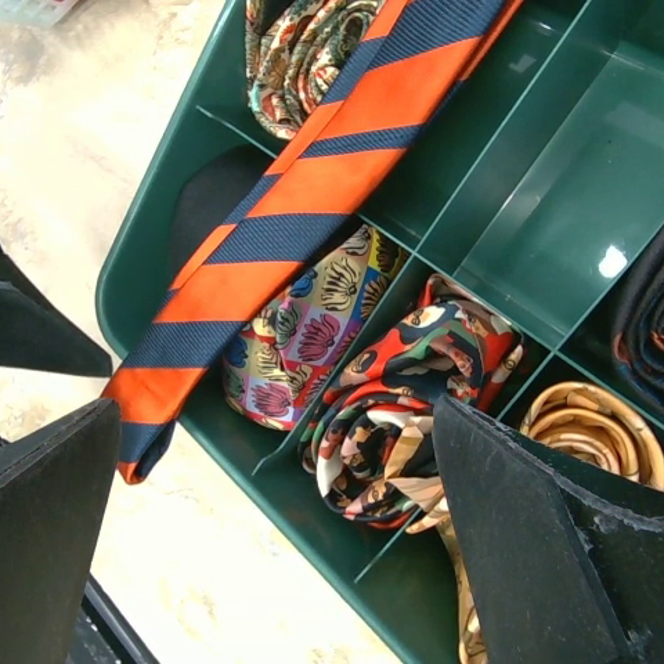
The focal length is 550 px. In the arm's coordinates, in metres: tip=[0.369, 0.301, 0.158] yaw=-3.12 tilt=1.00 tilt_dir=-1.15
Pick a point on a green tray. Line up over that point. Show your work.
Green tray: at (565, 152)
Going straight down, the gripper lands at: (370, 388)
Gap right in the picture ≈ 0.063 m
Gap up in the picture ≈ 0.098 m
Picture right, in the arm's axes = (cos(yaw), sin(yaw)) = (cos(-3.12), sin(-3.12)) = (-1.000, -0.022)
Picture up, in the arm's axes = (-sin(yaw), cos(yaw)) = (0.022, -1.000)
Move = gap right × picture right + gap up × picture up = 0.063 × (-1.000, -0.022) + 0.098 × (0.022, -1.000) = (-0.061, -0.099) m
Goal = tip + move = (0.369, 0.301) + (-0.061, -0.099) = (0.308, 0.202) m
Distance to move = √((-0.061)² + (-0.099)²) = 0.116 m
Lined up to begin with (within 0.02 m)? 0.116 ≥ 0.02, so no
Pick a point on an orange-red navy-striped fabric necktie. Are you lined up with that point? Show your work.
Orange-red navy-striped fabric necktie: at (421, 47)
Going straight down, the gripper lands at: (370, 388)
Gap right in the picture ≈ 0.028 m
Gap up in the picture ≈ 0.111 m
Picture right, in the arm's axes = (cos(yaw), sin(yaw)) = (cos(-3.12), sin(-3.12)) = (-1.000, -0.022)
Picture up, in the arm's axes = (-sin(yaw), cos(yaw)) = (0.022, -1.000)
Move = gap right × picture right + gap up × picture up = 0.028 × (-1.000, -0.022) + 0.111 × (0.022, -1.000) = (-0.026, -0.112) m
Goal = tip + move = (0.369, 0.301) + (-0.026, -0.112) = (0.343, 0.189) m
Distance to move = √((-0.026)² + (-0.112)²) = 0.115 m
Lined up (within 0.02 m)? 0.115 ≥ 0.02, so no
